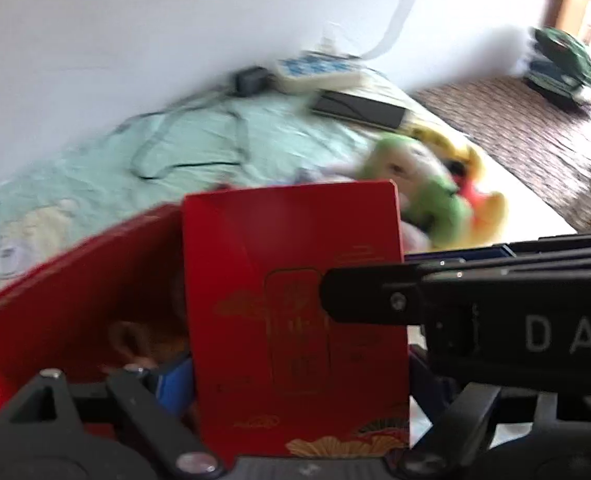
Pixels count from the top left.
Of point x=139, y=269 and point x=394, y=53, the more distant from the viewpoint is point x=394, y=53.
The range from the camera to point x=155, y=139 is 594 millimeters.
The distance between the lens and point x=294, y=223 is 126 millimeters.
In camera coordinates, point x=171, y=319 has a depth of 374 millimeters.
